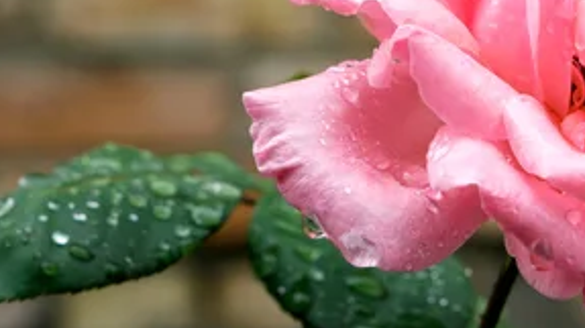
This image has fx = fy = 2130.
more distant of the pink petal at pixel column 359, row 166 / the green leaf at pixel column 357, row 290:
The green leaf.
depth to the rose bloom at pixel column 569, row 78:
0.366 m.
